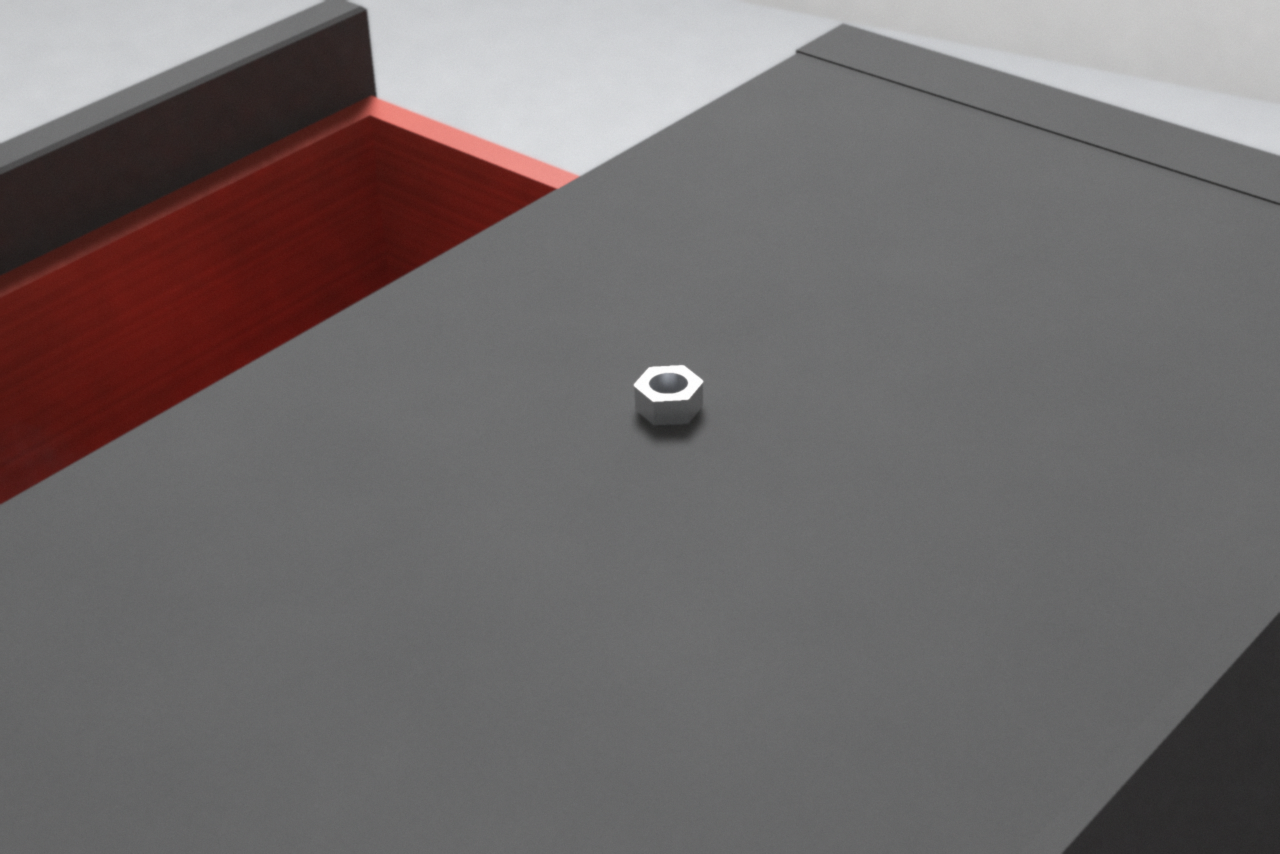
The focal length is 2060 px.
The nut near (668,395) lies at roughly 33.1 cm from the camera.
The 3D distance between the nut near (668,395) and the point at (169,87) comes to 20.8 cm.
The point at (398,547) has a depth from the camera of 30.9 cm.
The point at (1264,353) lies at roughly 34.5 cm from the camera.
